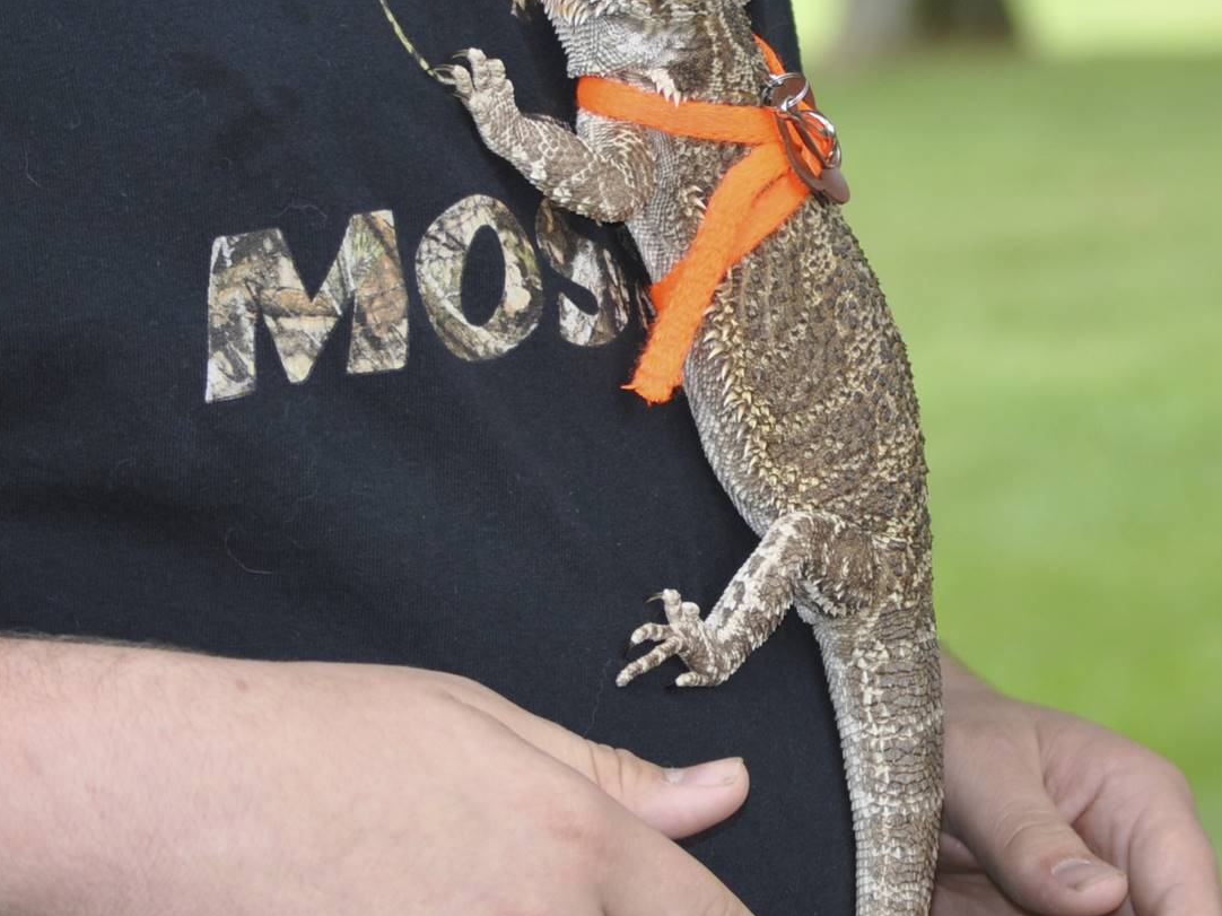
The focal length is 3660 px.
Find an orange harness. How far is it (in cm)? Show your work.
Location: (734, 202)
Endpoints: (652, 398), (768, 46)
Span in the image = √((768 - 652)² + (398 - 46)²) = 371 px
Physical span ≈ 8.3 cm
Distance from the camera = focal length × physical span / span in the image = 3660 × 8.3 / 371 = 81.9 cm
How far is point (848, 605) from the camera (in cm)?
83.2
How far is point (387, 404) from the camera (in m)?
0.733
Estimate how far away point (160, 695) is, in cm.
67.9
